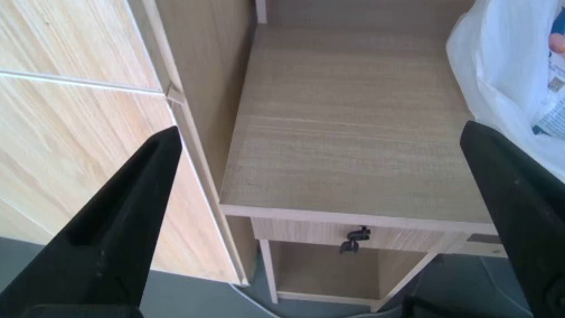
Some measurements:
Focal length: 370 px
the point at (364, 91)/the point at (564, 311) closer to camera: the point at (564, 311)
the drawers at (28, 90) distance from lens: 36.7 cm
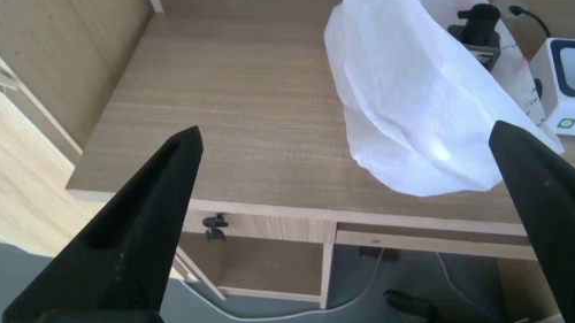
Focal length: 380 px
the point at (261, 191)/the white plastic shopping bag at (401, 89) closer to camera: the white plastic shopping bag at (401, 89)
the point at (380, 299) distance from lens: 98.4 cm
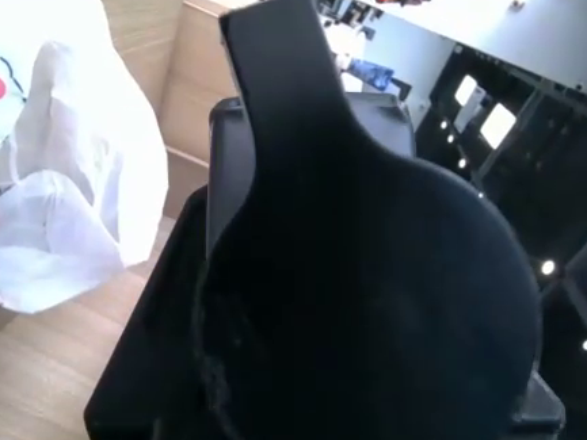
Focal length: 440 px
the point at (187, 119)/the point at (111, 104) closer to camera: the point at (111, 104)
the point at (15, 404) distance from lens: 46.2 cm
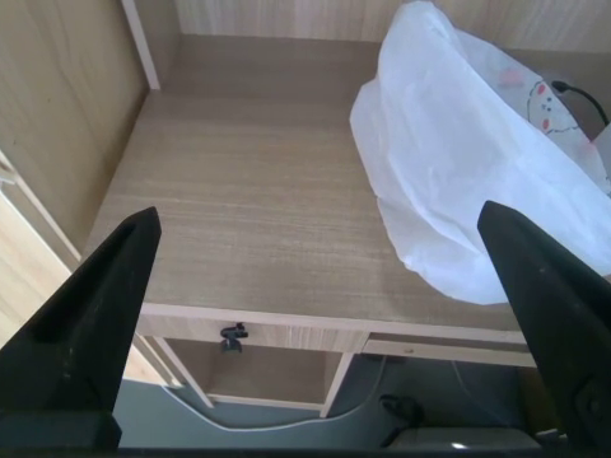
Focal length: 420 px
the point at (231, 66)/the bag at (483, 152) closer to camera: the bag at (483, 152)
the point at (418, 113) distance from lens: 38.8 cm
